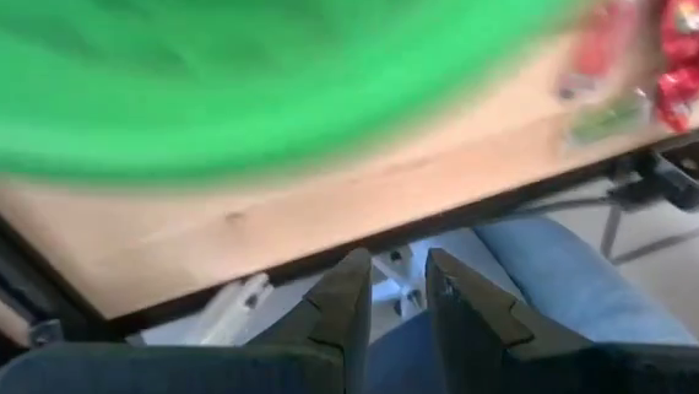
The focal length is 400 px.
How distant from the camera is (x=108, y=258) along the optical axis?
0.246 meters

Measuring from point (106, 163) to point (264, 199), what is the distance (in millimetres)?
86

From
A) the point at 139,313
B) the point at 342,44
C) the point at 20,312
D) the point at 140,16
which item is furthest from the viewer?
the point at 139,313

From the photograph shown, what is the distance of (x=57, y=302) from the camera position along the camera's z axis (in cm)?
23.7

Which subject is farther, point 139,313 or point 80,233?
point 139,313

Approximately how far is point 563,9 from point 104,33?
0.237m

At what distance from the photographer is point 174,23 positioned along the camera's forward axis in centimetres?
18.2

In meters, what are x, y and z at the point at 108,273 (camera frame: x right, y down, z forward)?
(-0.150, 0.047, 0.251)

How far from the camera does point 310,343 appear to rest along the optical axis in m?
0.059

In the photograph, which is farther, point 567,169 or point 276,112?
point 567,169

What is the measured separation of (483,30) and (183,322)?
0.862 ft

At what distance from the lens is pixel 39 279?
229 millimetres

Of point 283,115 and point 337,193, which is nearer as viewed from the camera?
point 283,115

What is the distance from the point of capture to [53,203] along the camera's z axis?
21.8 cm

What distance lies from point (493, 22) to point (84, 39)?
20.2 centimetres

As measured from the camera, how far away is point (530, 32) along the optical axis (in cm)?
22.5

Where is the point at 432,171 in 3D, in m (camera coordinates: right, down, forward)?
(0.057, -0.018, 0.271)

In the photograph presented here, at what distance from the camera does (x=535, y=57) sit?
9.29 inches

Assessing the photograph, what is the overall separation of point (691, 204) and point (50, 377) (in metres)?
0.353

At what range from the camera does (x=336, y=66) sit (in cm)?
21.1

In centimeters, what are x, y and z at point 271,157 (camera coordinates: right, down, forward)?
(-4.5, -2.3, 23.2)

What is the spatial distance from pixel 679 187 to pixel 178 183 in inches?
13.14

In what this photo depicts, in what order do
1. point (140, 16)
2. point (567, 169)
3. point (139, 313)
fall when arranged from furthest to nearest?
point (567, 169)
point (139, 313)
point (140, 16)
